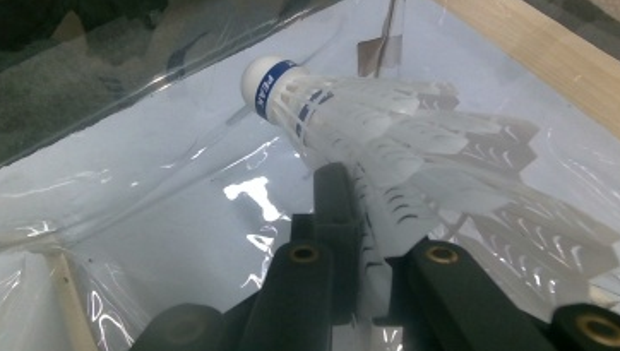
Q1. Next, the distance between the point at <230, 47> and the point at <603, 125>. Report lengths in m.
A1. Around 0.304 m

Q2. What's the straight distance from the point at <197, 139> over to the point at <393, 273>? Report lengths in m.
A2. Around 0.214 m

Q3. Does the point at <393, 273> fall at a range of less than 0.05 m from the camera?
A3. No

